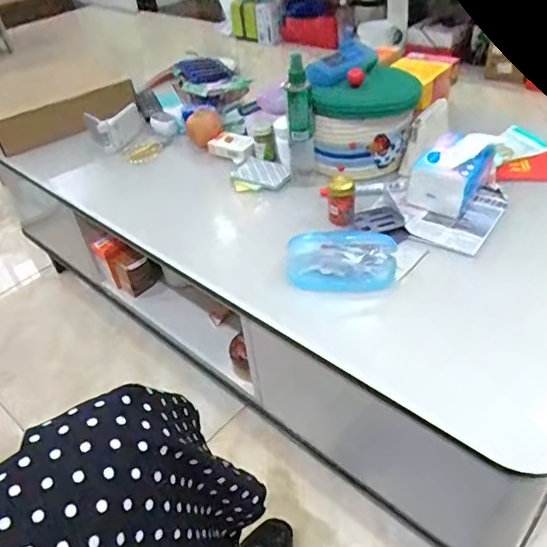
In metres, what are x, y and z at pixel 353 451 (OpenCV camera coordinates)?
(0.164, 0.365, 1.048)

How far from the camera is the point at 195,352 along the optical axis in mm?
1011

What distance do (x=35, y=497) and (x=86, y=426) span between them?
62mm

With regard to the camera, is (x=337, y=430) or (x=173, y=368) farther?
(x=173, y=368)

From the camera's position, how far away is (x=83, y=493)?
38.1 centimetres

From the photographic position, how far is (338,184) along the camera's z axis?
0.809 meters

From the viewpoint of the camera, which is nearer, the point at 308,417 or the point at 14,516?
the point at 14,516

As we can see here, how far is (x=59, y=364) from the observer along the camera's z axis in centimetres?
130.7

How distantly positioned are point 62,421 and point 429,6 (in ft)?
9.060

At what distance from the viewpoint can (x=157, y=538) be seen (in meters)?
0.414

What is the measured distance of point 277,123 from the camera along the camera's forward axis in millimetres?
961

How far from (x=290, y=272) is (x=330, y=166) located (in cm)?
31.1

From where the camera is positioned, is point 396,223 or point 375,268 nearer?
point 375,268

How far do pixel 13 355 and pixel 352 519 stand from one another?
0.952 meters

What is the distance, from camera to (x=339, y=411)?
102.9cm

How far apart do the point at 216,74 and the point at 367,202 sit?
582 millimetres

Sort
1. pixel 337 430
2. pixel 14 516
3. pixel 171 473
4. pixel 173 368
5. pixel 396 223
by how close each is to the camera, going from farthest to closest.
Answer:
pixel 173 368 → pixel 337 430 → pixel 396 223 → pixel 171 473 → pixel 14 516

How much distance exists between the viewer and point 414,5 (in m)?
2.565

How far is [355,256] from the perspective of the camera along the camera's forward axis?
2.399ft

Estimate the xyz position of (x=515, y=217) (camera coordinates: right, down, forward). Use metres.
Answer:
(0.368, -0.085, 0.779)

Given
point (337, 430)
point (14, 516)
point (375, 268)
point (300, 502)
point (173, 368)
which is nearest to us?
point (14, 516)

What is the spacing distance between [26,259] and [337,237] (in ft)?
3.482

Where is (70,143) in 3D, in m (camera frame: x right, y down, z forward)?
(-0.490, -0.314, 1.236)
